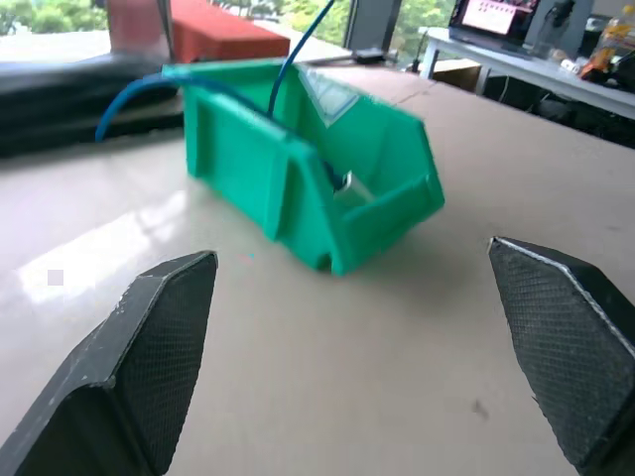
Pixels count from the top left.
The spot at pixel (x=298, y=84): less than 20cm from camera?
nope
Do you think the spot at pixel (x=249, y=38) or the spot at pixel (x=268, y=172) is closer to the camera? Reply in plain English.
Weighing the spot at pixel (x=249, y=38) against the spot at pixel (x=268, y=172) for camera distance, the nearer is the spot at pixel (x=268, y=172).
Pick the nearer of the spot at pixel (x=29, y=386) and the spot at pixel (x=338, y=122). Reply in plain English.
When the spot at pixel (x=29, y=386) and the spot at pixel (x=338, y=122) are compared by distance to the camera, the closer is the spot at pixel (x=29, y=386).
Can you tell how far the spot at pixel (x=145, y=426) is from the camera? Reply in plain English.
The camera sees the spot at pixel (x=145, y=426) at a depth of 6cm.
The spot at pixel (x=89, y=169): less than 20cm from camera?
nope
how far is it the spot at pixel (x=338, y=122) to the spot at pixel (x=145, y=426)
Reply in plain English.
The straight-line distance between the spot at pixel (x=338, y=122) and the spot at pixel (x=145, y=426) is 28cm.
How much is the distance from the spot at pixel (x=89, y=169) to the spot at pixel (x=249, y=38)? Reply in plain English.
The distance separating the spot at pixel (x=89, y=169) and the spot at pixel (x=249, y=38) is roughly 27cm.
